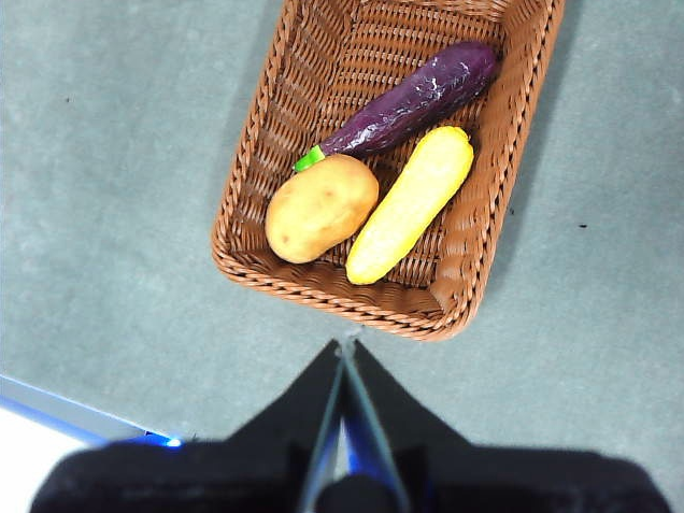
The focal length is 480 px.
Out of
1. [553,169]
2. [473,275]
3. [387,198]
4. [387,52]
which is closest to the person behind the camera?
[473,275]

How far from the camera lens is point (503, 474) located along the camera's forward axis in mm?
54

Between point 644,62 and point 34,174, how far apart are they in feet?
1.75

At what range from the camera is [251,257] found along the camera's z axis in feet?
1.19

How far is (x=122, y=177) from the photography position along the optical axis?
1.443 feet

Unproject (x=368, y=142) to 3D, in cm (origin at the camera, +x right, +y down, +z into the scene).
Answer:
(2.0, -8.6, 36.6)

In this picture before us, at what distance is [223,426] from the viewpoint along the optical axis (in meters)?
0.40

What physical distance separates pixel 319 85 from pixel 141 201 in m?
0.19

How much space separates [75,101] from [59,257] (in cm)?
14.6

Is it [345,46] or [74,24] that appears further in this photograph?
[74,24]

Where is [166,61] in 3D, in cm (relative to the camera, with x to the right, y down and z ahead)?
(-16.0, -17.7, 44.6)

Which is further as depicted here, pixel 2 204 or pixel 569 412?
pixel 2 204

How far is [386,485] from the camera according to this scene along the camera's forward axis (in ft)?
0.25

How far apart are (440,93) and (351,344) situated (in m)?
0.28

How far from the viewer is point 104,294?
431 mm

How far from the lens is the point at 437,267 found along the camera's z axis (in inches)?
14.84

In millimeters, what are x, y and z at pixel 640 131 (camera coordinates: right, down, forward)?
(233, -97, 375)

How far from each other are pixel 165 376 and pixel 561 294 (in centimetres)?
33.0

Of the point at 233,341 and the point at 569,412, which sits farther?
the point at 233,341

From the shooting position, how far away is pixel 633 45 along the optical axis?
0.38 m

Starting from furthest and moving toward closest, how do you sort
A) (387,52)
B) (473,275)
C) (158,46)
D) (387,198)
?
(158,46) > (387,52) > (387,198) > (473,275)

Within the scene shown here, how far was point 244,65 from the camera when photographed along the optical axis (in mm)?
434

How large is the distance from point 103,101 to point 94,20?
0.274ft
